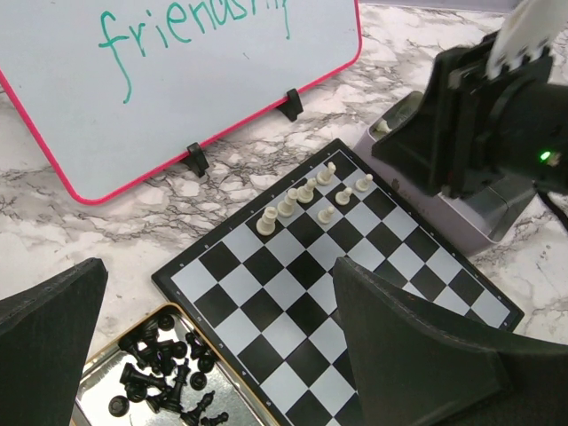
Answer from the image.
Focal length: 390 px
range to the metal tray near (x=234, y=401) from gripper tips: 0.25 m
remaining stroke from the jaw tips to the board near (x=248, y=280): 0.12 m
lateral gap from the fingertips to the board near (x=248, y=280): right 0.02 m
